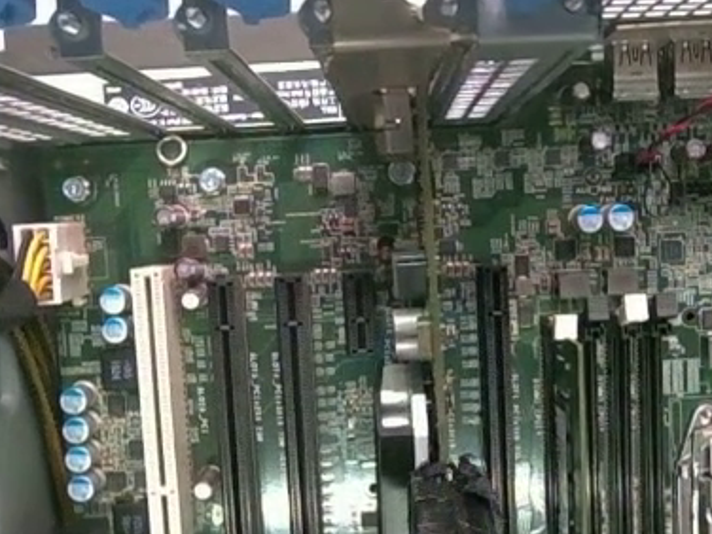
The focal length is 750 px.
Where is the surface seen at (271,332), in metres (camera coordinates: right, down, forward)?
(-0.026, 0.020, 0.235)

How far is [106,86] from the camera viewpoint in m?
0.155

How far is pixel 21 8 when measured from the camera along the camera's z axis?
117 millimetres

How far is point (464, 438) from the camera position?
0.232 meters

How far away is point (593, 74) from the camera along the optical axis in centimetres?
21.7

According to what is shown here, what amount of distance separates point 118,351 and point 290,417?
5.6 cm

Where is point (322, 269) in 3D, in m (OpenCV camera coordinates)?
(-0.010, 0.001, 0.233)

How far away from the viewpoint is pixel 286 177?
0.232 m

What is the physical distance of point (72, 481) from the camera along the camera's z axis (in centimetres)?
23.2

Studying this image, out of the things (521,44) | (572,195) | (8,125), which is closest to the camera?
(521,44)

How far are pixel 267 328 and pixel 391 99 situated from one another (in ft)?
0.322

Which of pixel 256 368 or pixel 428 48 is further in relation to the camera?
pixel 256 368

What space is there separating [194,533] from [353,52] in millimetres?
173

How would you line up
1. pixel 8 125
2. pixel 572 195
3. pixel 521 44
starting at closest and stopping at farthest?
1. pixel 521 44
2. pixel 8 125
3. pixel 572 195

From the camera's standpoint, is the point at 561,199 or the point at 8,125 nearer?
the point at 8,125

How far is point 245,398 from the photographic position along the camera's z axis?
23.6 centimetres

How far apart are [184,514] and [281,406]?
43 millimetres

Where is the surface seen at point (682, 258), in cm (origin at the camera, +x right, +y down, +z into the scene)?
(10.2, -0.3, 22.6)

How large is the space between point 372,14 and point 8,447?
0.171 metres

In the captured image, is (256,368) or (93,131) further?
(256,368)

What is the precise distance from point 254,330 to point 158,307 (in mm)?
30

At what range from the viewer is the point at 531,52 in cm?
12.8

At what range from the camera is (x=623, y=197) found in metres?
0.226
